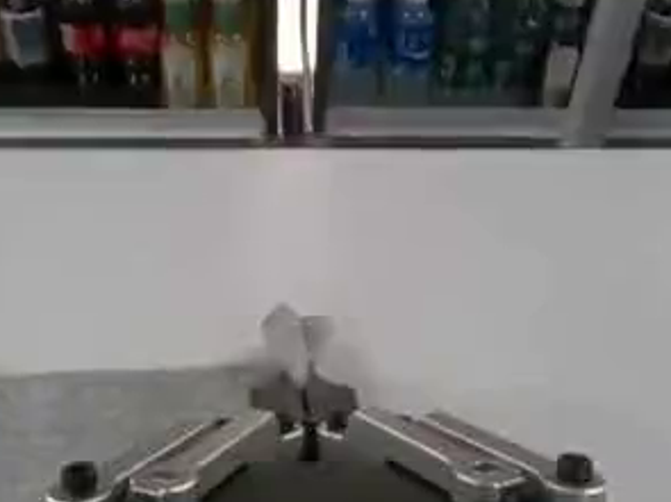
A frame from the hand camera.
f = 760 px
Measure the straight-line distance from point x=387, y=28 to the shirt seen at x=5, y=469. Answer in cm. About 95.6 centimetres
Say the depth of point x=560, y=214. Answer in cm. About 30.2 centimetres
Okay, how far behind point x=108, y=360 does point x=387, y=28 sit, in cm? About 83.3 centimetres
